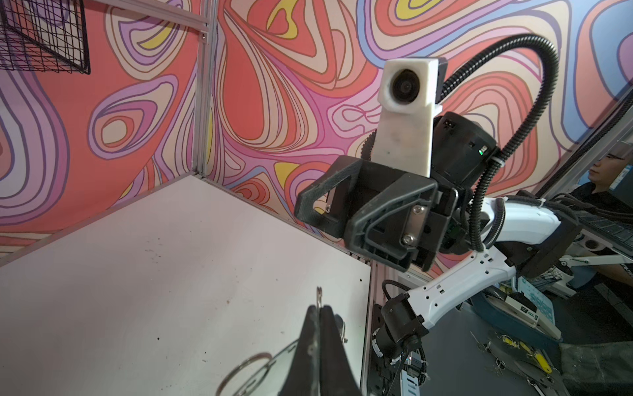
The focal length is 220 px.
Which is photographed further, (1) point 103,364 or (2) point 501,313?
(2) point 501,313

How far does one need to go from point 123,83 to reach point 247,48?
325 millimetres

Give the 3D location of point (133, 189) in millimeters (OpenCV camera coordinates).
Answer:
(-547, -14, 652)

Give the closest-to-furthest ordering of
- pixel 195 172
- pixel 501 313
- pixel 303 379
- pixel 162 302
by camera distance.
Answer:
pixel 303 379
pixel 162 302
pixel 501 313
pixel 195 172

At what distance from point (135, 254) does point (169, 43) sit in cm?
51.2

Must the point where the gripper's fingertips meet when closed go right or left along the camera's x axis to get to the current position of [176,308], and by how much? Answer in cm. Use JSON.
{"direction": "left", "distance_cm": 28.9}

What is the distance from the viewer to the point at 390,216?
16.0 cm

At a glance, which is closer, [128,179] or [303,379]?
[303,379]

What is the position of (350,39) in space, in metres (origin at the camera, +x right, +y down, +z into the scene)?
(0.080, -0.371, 0.566)

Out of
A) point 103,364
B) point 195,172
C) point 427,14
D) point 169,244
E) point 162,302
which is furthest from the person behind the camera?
point 195,172

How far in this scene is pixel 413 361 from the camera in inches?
20.68

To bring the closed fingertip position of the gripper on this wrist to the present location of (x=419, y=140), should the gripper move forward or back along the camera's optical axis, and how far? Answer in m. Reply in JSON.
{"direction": "forward", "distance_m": 0.070}

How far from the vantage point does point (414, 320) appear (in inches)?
17.24

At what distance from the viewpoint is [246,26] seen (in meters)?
0.630

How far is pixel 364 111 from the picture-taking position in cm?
62.4

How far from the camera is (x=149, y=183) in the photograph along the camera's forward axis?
69.9 centimetres

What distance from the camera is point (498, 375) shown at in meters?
0.577

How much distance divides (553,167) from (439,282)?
1.453 feet

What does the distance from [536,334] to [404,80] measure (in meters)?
0.909

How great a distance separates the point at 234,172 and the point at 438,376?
2.744 ft

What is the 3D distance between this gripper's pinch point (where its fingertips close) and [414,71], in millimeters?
156

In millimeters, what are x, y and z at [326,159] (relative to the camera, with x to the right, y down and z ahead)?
(25, -106, 713)

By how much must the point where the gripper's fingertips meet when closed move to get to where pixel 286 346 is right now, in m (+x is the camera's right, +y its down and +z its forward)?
(-0.067, 0.247, 0.370)

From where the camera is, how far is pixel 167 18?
21.09 inches

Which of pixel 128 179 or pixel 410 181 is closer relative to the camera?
pixel 410 181

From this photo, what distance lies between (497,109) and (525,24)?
160 millimetres

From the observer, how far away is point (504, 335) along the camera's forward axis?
2.238ft
